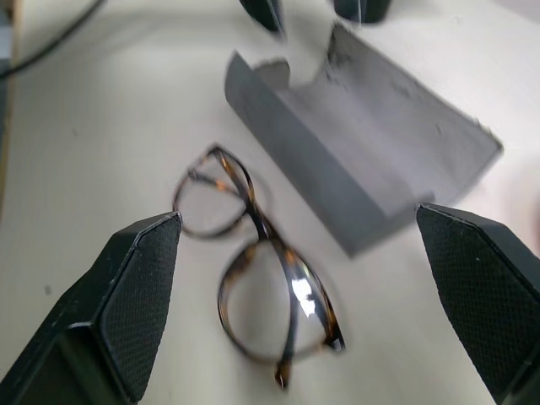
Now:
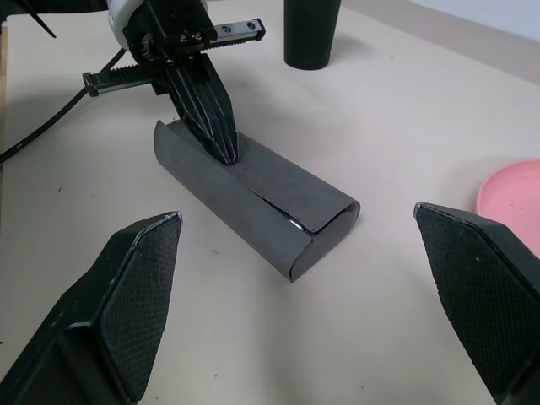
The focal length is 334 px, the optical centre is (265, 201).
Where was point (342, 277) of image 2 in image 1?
[403, 261]
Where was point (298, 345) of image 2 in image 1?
[355, 332]
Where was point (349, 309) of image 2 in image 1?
[412, 298]
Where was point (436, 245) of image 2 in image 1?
on the gripper
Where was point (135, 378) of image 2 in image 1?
on the gripper
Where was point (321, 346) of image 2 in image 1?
[381, 336]
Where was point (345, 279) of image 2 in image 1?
[407, 264]
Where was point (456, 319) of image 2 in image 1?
on the gripper
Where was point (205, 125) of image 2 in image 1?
moved
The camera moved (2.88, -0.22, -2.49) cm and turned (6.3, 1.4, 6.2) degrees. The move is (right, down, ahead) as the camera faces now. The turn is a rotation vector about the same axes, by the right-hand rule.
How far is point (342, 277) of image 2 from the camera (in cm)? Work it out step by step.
Same point in image 1: (403, 261)
Lens distortion: small
Corrected for the turn = (403, 261) rotated by (-6.3, -1.4, -6.2) degrees = (404, 284)
Disparity in x = 404 - 342 = 62 px
Pixels from centre = 404 - 265 = 139 px
Depth = (focal length * move right - pixels from centre * move ahead) / disparity = (334 * 2.88 - 139 * (-2.49)) / 62 = (961.92 - (-346.11)) / 62 = 1308.03 / 62 = 21.1 cm
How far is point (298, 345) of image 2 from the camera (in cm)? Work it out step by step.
Same point in image 1: (355, 332)
Lens distortion: small
Corrected for the turn = (355, 332) rotated by (-6.3, -1.4, -6.2) degrees = (367, 365)
Disparity in x = 367 - 298 = 69 px
Pixels from centre = 367 - 265 = 102 px
Depth = (focal length * move right - pixels from centre * move ahead) / disparity = (334 * 2.88 - 102 * (-2.49)) / 69 = (961.92 - (-253.98)) / 69 = 1215.9 / 69 = 17.6 cm
